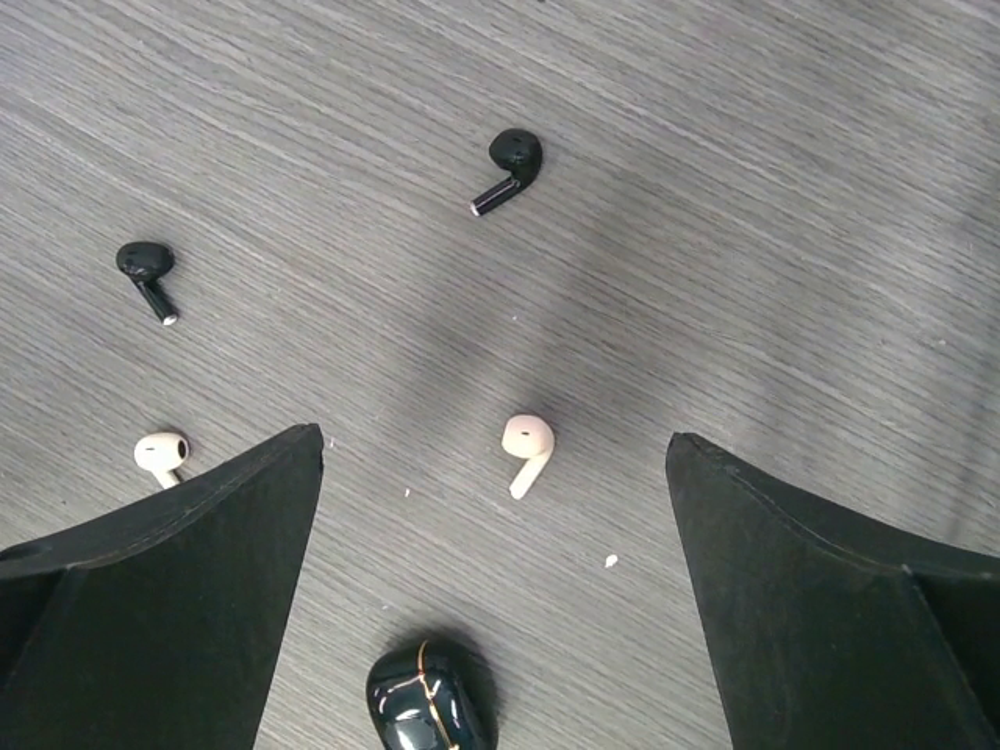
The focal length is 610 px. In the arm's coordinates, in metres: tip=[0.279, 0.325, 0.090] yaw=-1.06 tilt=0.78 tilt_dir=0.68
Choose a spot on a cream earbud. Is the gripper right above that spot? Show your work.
Cream earbud: pixel (528, 438)
Going straight down, the gripper lands at: (527, 403)
Error right in the picture ≈ 0.002 m
Error up in the picture ≈ -0.011 m
Picture right, in the arm's axes = (cos(yaw), sin(yaw)) = (cos(-1.06), sin(-1.06)) = (0.489, -0.872)
Picture up, in the arm's axes = (-sin(yaw), cos(yaw)) = (0.872, 0.489)
Move = error right × picture right + error up × picture up = 0.002 × (0.489, -0.872) + (-0.011) × (0.872, 0.489) = (-0.009, -0.007) m
New position = tip + move = (0.279, 0.325) + (-0.009, -0.007) = (0.270, 0.318) m
Length of the move = √((-0.009)² + (-0.007)²) = 0.011 m
Lined up (within 0.02 m)? 0.011 < 0.02, so yes
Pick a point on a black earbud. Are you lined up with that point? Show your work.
Black earbud: pixel (144, 261)
Going straight down, the gripper lands at: (527, 403)
Error right in the picture ≈ -0.140 m
Error up in the picture ≈ 0.050 m
Picture right, in the arm's axes = (cos(yaw), sin(yaw)) = (cos(-1.06), sin(-1.06)) = (0.489, -0.872)
Picture up, in the arm's axes = (-sin(yaw), cos(yaw)) = (0.872, 0.489)
Move = error right × picture right + error up × picture up = -0.140 × (0.489, -0.872) + 0.050 × (0.872, 0.489) = (-0.025, 0.147) m
New position = tip + move = (0.279, 0.325) + (-0.025, 0.147) = (0.254, 0.472) m
Length of the move = √((-0.025)² + 0.147²) = 0.149 m
Lined up (within 0.02 m)? 0.149 ≥ 0.02, so no
